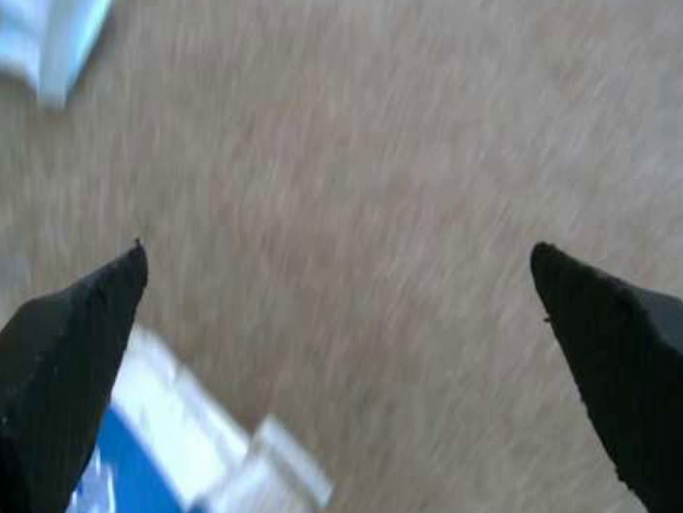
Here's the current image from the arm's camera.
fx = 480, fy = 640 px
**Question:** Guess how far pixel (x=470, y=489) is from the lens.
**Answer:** About 19.4 cm from the camera.

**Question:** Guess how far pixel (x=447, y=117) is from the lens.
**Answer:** About 27.0 cm from the camera.

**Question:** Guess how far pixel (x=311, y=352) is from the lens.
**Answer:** About 20.7 cm from the camera.

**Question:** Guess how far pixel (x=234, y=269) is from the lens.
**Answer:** About 21.8 cm from the camera.

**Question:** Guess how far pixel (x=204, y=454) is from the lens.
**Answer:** About 17.2 cm from the camera.

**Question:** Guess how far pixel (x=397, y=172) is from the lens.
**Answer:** About 25.2 cm from the camera.

